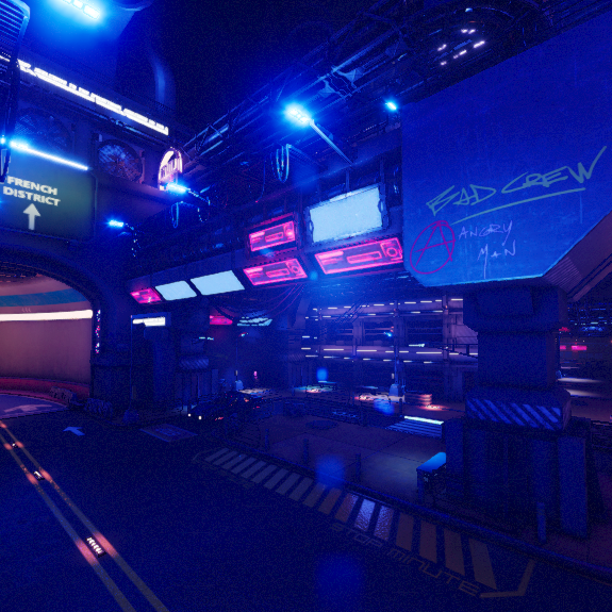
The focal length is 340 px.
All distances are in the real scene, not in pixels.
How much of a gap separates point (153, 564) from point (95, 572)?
4.57 ft

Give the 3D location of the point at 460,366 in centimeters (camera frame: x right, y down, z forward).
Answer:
(1352, 535, 2910)

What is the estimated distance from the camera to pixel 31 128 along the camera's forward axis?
2670cm

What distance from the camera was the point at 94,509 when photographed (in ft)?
39.0

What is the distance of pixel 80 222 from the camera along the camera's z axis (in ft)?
85.2

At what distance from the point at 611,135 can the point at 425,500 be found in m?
11.9

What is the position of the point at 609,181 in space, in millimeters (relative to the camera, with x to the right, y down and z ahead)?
(7055, -2876, 7780)

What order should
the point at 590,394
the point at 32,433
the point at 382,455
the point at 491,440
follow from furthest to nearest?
the point at 590,394
the point at 32,433
the point at 382,455
the point at 491,440

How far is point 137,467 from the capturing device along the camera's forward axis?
15614 mm

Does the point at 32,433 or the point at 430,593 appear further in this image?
the point at 32,433

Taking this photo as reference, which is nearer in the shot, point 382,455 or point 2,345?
point 382,455

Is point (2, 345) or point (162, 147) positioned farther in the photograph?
point (2, 345)

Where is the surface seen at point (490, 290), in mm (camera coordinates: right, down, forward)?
(6293, -522, 11417)

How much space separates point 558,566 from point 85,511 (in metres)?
14.6

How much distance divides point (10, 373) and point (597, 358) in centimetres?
9708

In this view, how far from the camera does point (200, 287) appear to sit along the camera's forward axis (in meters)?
21.7

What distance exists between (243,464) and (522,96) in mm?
17074

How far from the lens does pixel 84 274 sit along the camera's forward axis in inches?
1090

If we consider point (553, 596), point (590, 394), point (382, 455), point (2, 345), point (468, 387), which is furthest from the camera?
point (2, 345)

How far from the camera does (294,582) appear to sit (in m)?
8.10

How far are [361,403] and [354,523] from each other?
56.4ft

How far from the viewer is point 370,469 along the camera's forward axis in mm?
14467

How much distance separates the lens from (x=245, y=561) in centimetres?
893
